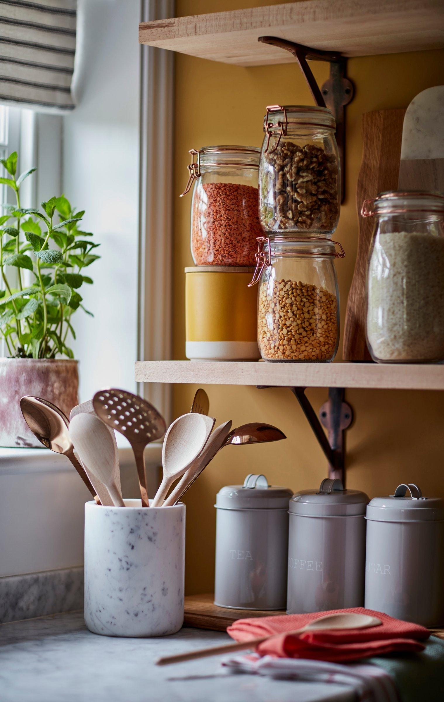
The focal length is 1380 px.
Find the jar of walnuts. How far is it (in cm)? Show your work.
Location: (299, 172)
Opposite edges: (297, 106), (299, 234)
Size in pixels = √((299 - 297)² + (234 - 106)²) = 128 px
Real size ≈ 16.0 cm
Distance from the camera = focal length · real size / size in pixels = 1380 · 16.0 / 128 = 172.5 cm
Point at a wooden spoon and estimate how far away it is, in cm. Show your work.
Location: (309, 627)
Opposite edges: (155, 662), (376, 618)
Size in pixels = √((376 - 155)² + (662 - 618)²) = 225 px
Real size ≈ 26.0 cm
Distance from the camera = focal length · real size / size in pixels = 1380 · 26.0 / 225 = 159.5 cm
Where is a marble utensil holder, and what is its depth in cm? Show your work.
Location: (134, 569)
Opposite edges: (133, 636), (134, 500)
Size in pixels = √((134 - 133)² + (636 - 500)²) = 136 px
Real size ≈ 17.1 cm
Distance from the camera = focal length · real size / size in pixels = 1380 · 17.1 / 136 = 173.5 cm
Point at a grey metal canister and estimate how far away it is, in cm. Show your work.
Location: (326, 548)
Opposite edges: (320, 610), (333, 481)
Size in pixels = √((333 - 320)² + (610 - 481)²) = 130 px
Real size ≈ 16.5 cm
Distance from the camera = focal length · real size / size in pixels = 1380 · 16.5 / 130 = 175.2 cm
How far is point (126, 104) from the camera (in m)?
2.054
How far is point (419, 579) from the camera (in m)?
1.702
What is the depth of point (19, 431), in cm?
191.9
